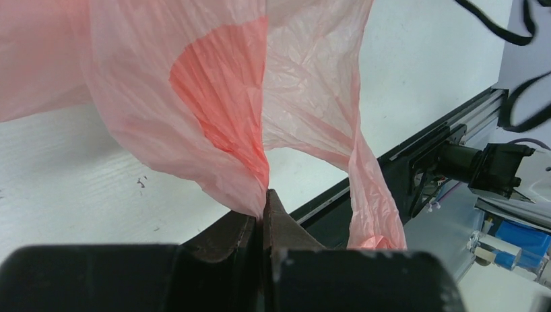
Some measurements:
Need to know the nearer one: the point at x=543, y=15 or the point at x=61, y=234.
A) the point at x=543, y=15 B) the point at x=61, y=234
B)
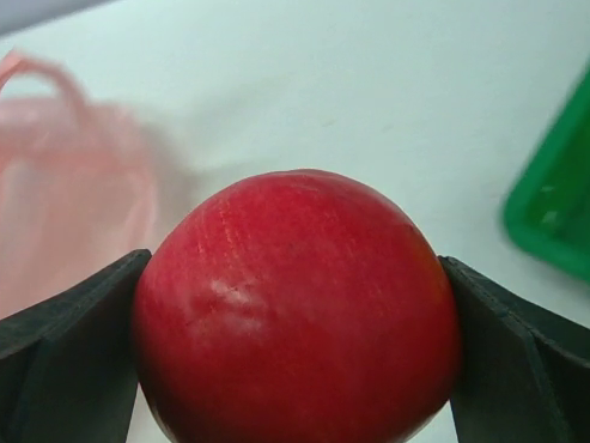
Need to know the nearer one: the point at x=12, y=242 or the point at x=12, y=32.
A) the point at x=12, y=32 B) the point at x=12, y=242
B)
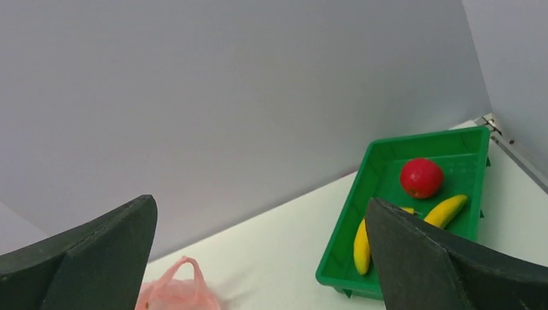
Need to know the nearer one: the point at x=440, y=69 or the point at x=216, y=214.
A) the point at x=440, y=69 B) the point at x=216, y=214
A)
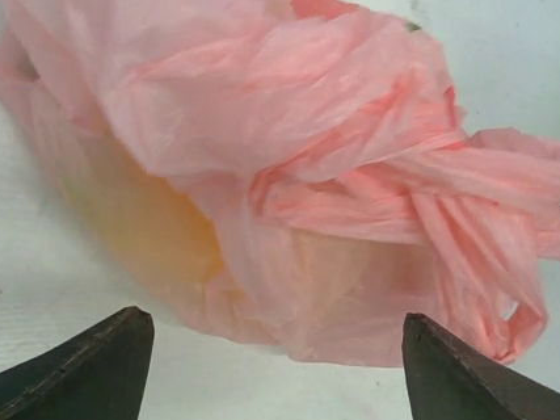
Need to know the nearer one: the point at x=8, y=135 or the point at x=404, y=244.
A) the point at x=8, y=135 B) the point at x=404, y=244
B)
